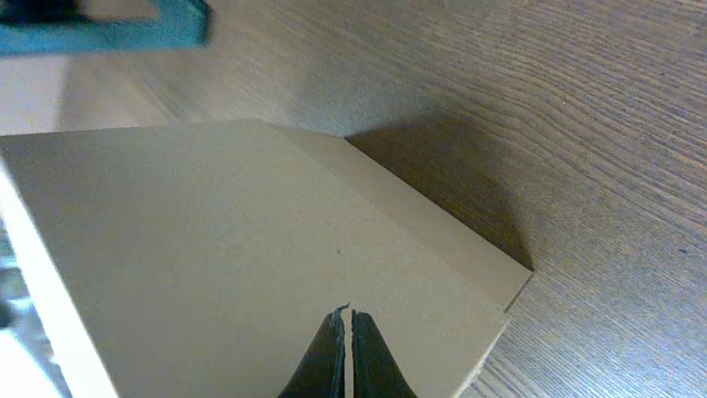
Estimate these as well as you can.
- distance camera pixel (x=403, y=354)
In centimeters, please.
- 12.5 cm
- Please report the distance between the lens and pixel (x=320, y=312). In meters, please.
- 0.125 m
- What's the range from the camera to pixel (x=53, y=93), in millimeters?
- 734 mm
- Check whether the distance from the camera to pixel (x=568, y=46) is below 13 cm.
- no
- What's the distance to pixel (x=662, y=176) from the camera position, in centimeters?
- 20.4 cm
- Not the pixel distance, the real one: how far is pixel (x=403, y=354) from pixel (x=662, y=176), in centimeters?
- 19.1 cm
